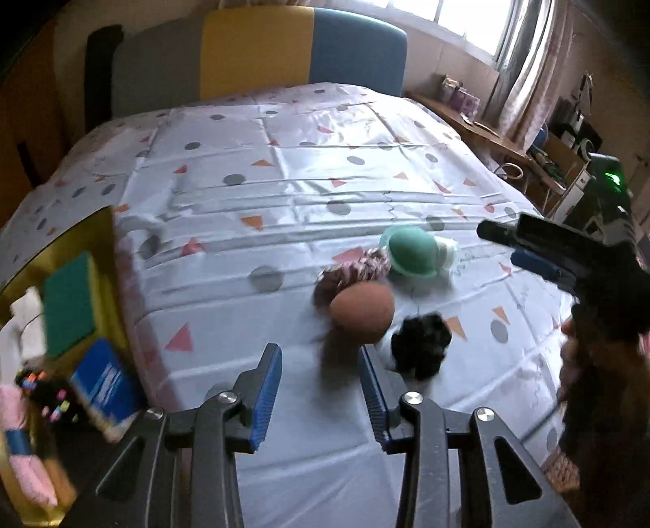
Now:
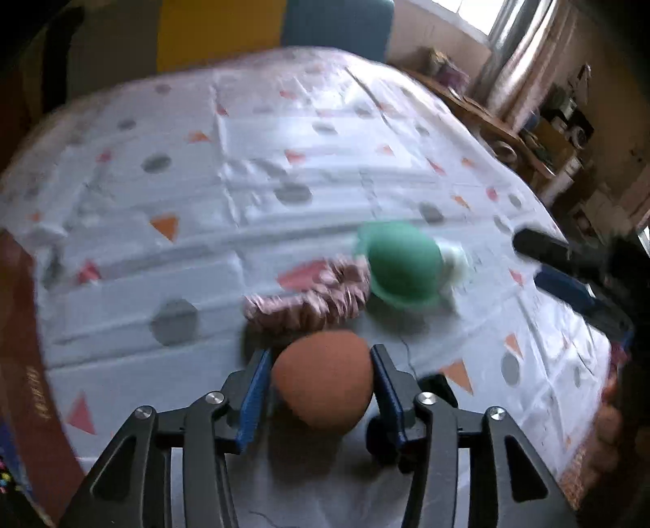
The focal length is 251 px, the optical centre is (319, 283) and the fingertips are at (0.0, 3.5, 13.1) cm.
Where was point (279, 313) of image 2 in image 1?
[337, 272]
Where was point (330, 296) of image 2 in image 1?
[367, 262]
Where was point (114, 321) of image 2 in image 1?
[220, 277]
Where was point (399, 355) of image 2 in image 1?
[411, 308]
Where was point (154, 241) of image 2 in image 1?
[245, 229]
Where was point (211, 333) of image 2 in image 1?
[291, 286]
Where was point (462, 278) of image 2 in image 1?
[453, 264]
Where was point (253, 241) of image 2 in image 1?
[315, 234]
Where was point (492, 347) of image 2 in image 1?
[482, 313]
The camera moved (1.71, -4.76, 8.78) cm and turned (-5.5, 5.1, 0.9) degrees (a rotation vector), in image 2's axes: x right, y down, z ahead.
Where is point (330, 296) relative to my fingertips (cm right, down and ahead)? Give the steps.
Same point in image 1: (367, 262)
Lens distortion: small
Without the rotation = (367, 262) rotated by (5.5, -5.1, -0.9) degrees = (344, 237)
Shift in y = 237 − 296 = -59 px
Pixels from centre = 237 − 283 = -46 px
Depth = (focal length × move down − pixels from centre × move ahead) ÷ shift = (251 × (-4.76) − (-46) × 8.78) ÷ (-59) = (-1194.76 − (-403.88)) ÷ (-59) = -790.88 ÷ (-59) = 13.4 cm
Right of the camera = (x − centre x) × depth ÷ focal length = (330 − 319) × 13.4 ÷ 251 = 0.6 cm
Down from the camera = (y − centre y) × depth ÷ focal length = (296 − 283) × 13.4 ÷ 251 = 0.7 cm
Offset = (right, down, depth) − fingertips = (0.6, 0.7, 13.4) − (0.0, 3.5, 13.1) = (0.6, -2.8, 0.3) cm
Between the fingers? no
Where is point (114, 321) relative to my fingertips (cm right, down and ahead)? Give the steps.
Same point in image 1: (220, 277)
Lens distortion: too large to triangulate
Estimated depth ≈ 11.6 cm
Right of the camera ≈ -12.7 cm
Down from the camera ≈ 2.3 cm
Offset = (right, down, depth) − fingertips = (-12.7, 2.3, 11.6) − (0.0, 3.5, 13.1) = (-12.7, -1.2, -1.5) cm
Between the fingers? no
